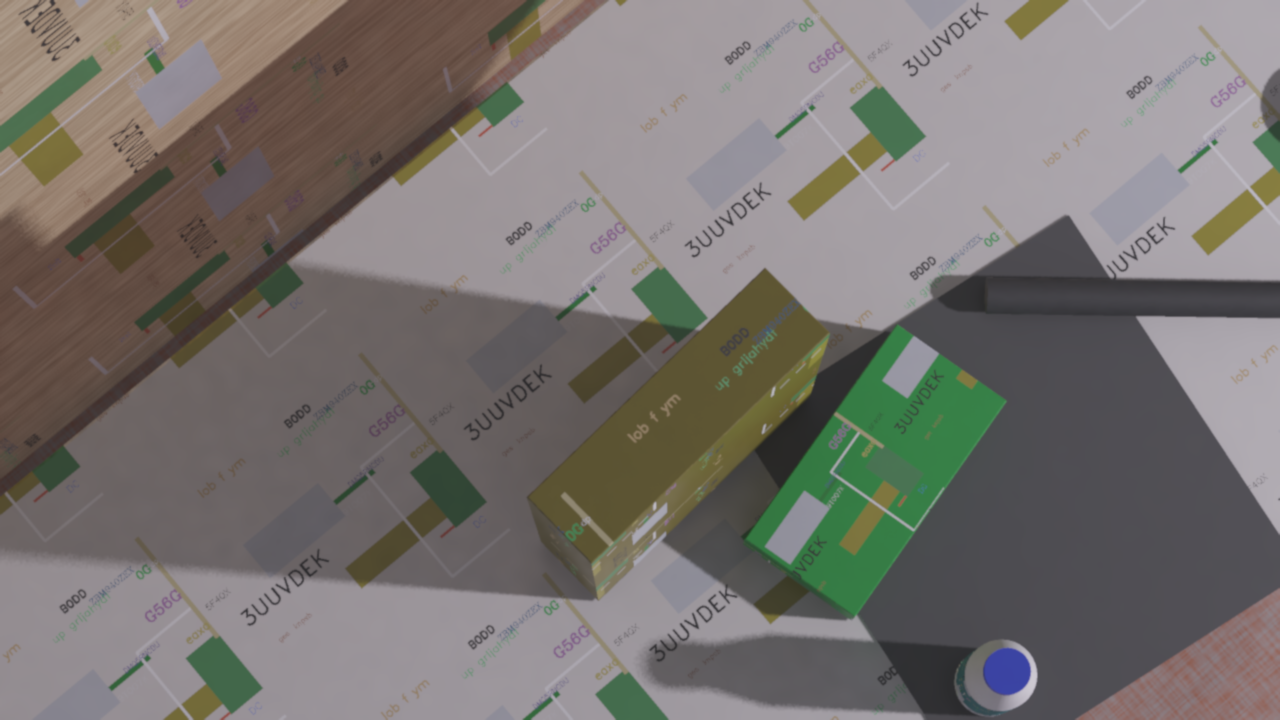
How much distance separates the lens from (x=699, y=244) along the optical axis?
8.677 ft

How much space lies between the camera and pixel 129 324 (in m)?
3.170

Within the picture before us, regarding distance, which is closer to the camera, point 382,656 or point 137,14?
point 137,14

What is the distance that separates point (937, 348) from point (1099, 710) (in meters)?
0.752

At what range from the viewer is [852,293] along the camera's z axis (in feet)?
8.661

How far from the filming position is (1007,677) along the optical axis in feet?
8.065

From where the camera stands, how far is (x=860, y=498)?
2.579 meters

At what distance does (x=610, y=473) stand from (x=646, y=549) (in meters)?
0.269

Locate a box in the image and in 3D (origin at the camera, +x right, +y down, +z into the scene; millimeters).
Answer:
[680, 434], at (24, 45, 2314)

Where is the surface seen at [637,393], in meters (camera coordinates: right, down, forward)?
(-0.002, 0.020, 2.318)

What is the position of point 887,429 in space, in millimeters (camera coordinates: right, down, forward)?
(167, 47, 2585)

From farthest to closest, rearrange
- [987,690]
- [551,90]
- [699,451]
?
[551,90] > [987,690] > [699,451]

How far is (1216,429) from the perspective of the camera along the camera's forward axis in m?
2.626

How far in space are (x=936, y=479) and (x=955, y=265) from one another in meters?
0.159

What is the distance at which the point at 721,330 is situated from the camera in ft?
7.620

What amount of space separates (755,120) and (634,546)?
1.161 ft

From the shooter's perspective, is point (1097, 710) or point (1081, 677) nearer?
point (1081, 677)

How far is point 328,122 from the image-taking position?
10.064 ft
